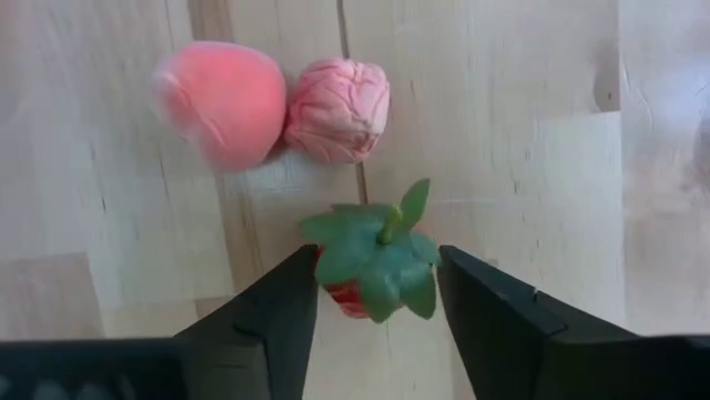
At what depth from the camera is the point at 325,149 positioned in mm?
94

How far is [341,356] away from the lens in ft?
0.393

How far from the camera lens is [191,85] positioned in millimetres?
80

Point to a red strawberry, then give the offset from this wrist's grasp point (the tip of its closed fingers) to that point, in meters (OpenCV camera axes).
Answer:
(371, 267), offset (-0.006, 0.000, -0.010)

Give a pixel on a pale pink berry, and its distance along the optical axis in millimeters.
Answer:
(340, 109), 88 millimeters

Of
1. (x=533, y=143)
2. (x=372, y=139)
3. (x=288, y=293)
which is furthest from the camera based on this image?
(x=533, y=143)

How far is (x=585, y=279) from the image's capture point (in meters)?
0.122

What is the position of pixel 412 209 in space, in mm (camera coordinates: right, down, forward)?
(18, 3, 114)

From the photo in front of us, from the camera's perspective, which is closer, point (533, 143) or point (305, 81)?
point (305, 81)

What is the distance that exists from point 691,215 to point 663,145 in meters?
0.027

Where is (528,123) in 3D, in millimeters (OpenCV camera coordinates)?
(56, -25, 115)

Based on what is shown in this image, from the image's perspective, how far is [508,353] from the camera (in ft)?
0.231

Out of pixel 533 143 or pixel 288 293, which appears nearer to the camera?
pixel 288 293

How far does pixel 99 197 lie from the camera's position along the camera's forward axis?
0.359 ft

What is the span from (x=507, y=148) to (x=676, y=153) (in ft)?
0.192

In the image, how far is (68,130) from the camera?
10.7 centimetres

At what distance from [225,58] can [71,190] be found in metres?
0.069

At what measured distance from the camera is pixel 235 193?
0.367 ft

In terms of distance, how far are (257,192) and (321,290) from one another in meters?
0.037
